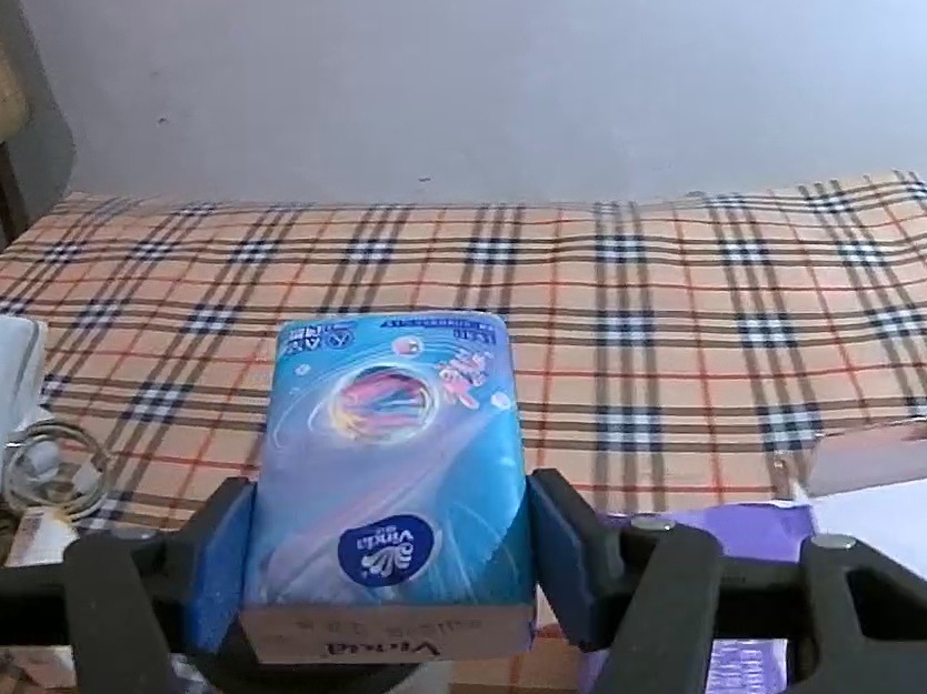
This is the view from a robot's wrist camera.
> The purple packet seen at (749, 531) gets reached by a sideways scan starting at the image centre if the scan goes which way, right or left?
Right
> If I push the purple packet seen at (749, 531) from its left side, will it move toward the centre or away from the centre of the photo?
Away from the centre
